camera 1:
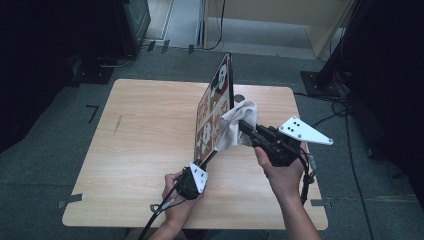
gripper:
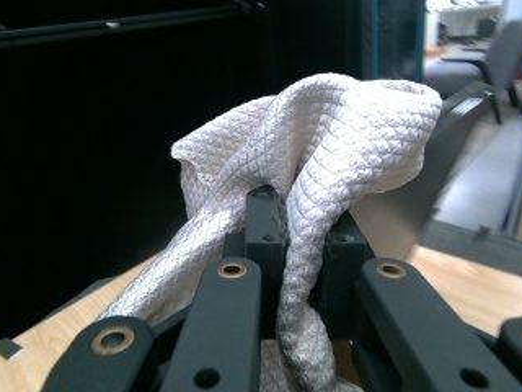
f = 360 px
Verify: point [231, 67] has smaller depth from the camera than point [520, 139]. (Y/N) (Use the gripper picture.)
Y
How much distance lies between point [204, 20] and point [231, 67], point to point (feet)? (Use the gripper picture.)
0.7 ft
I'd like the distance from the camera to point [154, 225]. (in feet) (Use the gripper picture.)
4.3 ft
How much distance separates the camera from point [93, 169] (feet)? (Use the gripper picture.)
3.7 ft
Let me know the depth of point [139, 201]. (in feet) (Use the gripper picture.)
4.1 ft
